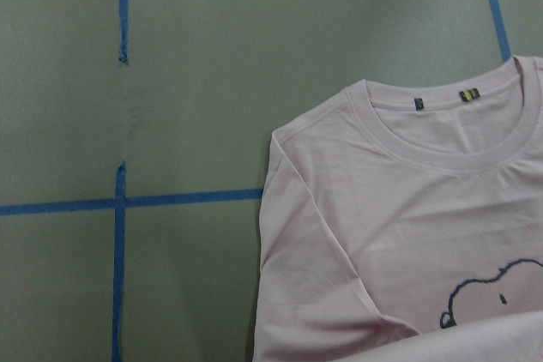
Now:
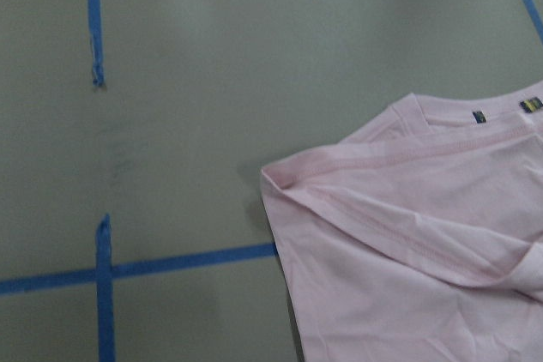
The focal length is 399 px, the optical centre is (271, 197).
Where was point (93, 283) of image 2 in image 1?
[113, 209]
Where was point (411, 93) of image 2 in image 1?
[363, 79]
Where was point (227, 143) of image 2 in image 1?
[212, 114]
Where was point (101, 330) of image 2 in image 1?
[115, 238]
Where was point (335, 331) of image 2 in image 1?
[271, 256]
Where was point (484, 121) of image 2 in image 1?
[422, 107]
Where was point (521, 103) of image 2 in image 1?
[460, 93]
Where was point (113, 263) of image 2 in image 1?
[126, 196]
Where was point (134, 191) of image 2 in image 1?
[142, 146]
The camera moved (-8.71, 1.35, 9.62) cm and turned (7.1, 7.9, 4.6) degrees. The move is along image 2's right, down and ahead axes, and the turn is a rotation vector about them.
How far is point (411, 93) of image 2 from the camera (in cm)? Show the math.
Match in image 1: (363, 79)
Lens distortion: small
Without the rotation = (363, 79) rotated by (-7.1, -7.9, -4.6) degrees = (297, 128)
Shift in x = 297 - 411 = -114 px
Pixels from centre = 297 - 271 = 26 px
Depth = (focal length * move right - pixels from centre * move ahead) / shift = (399 * (-8.71) - 26 * 9.62) / (-114) = (-3475.29 - 250.12) / (-114) = -3725.41 / (-114) = 32.7 cm
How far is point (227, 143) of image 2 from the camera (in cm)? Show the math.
Match in image 1: (212, 114)
Lens distortion: small
Without the rotation = (212, 114) rotated by (-7.1, -7.9, -4.6) degrees = (151, 170)
Shift in x = 151 - 227 = -76 px
Pixels from centre = 151 - 271 = -120 px
Depth = (focal length * move right - pixels from centre * move ahead) / shift = (399 * (-8.71) - (-120) * 9.62) / (-76) = (-3475.29 - (-1154.4)) / (-76) = -2320.89 / (-76) = 30.5 cm
